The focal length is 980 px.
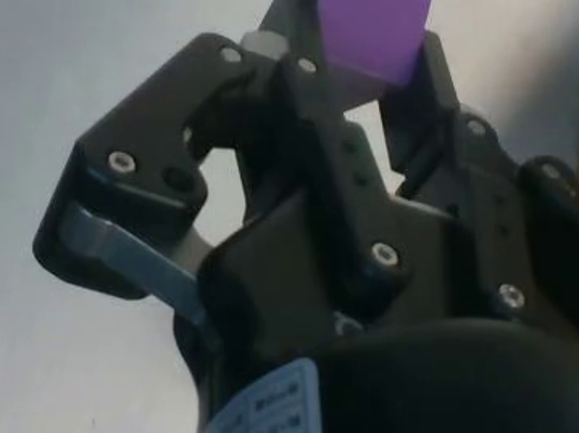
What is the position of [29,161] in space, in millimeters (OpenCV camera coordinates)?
(-117, -25, 435)

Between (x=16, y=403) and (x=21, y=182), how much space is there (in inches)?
6.13

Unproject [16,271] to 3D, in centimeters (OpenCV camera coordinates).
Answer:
(-13.4, 2.7, 47.6)

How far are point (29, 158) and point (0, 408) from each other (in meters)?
0.175

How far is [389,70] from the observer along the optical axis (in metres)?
0.221

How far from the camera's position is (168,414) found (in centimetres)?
55.3

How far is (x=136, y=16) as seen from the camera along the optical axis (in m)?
0.394

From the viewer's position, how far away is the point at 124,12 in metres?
0.392

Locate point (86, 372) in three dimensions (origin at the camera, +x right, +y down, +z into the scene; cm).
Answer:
(-11.0, 8.5, 52.6)

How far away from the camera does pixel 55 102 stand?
1.366ft

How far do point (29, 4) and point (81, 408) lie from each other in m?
0.250

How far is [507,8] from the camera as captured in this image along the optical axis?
407 millimetres

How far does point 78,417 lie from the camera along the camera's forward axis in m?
0.549

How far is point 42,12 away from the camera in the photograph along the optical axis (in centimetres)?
38.8

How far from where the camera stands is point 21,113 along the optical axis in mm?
418

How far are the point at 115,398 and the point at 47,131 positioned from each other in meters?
0.181
